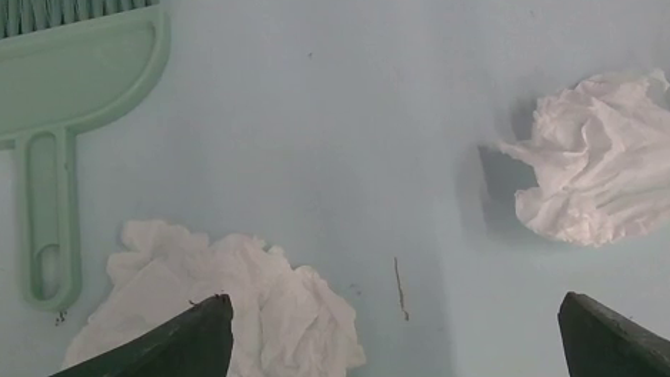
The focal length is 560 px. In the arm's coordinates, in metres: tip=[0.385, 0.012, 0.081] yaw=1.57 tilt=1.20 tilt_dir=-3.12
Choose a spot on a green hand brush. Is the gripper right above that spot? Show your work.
Green hand brush: pixel (47, 73)
Where the gripper would land: (410, 336)
Error right in the image ≈ -0.163 m
Error up in the image ≈ 0.121 m
Image right, in the arm's axes = (cos(yaw), sin(yaw)) = (cos(1.57), sin(1.57)) = (0.001, 1.000)
Image up, in the arm's axes = (-sin(yaw), cos(yaw)) = (-1.000, 0.001)
Move = error right × image right + error up × image up = -0.163 × (0.001, 1.000) + 0.121 × (-1.000, 0.001) = (-0.121, -0.163) m
Goal = tip + move = (0.385, 0.012) + (-0.121, -0.163) = (0.264, -0.151) m
Length of the move = √((-0.121)² + (-0.163)²) = 0.203 m
Lined up (within 0.02 m)? 0.203 ≥ 0.02, so no
